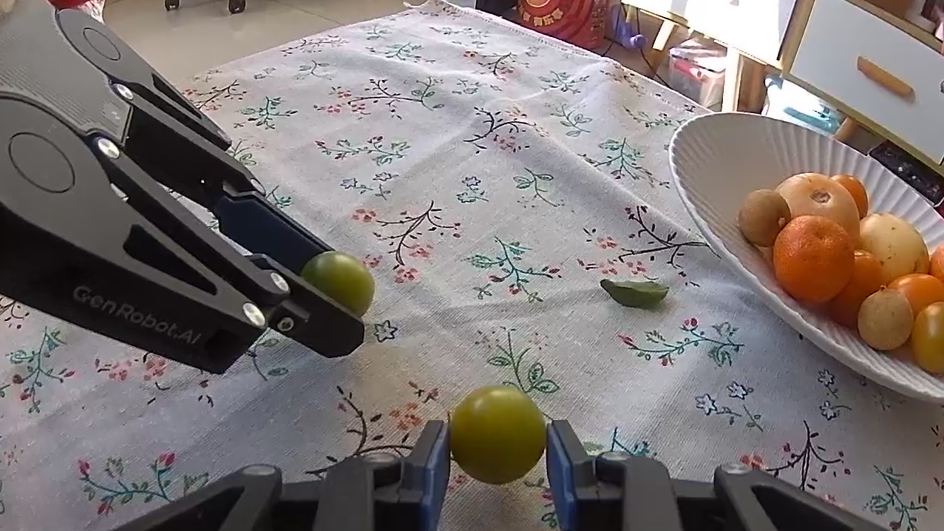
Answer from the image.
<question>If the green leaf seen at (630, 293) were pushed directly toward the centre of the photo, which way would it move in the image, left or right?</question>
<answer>left</answer>
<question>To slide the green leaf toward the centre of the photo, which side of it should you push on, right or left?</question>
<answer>right</answer>
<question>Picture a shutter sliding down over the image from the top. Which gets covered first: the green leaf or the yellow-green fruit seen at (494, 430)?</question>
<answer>the green leaf</answer>
